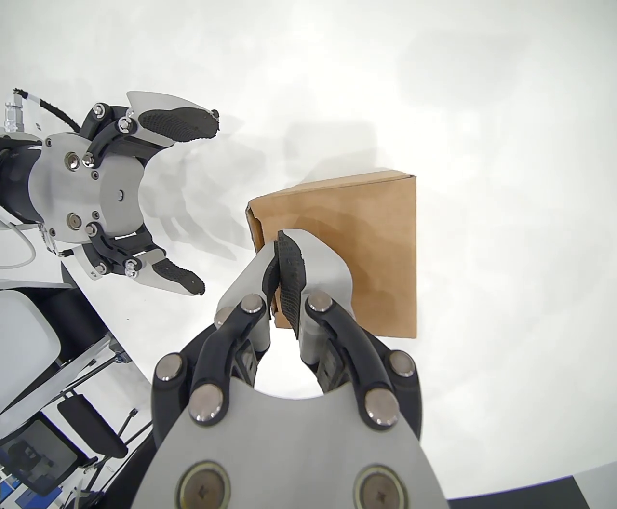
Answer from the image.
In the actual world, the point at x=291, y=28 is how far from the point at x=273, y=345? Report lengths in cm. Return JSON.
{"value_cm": 28.9}
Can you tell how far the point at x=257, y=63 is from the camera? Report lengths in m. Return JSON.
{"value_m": 0.175}
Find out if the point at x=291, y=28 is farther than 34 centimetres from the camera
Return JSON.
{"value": false}
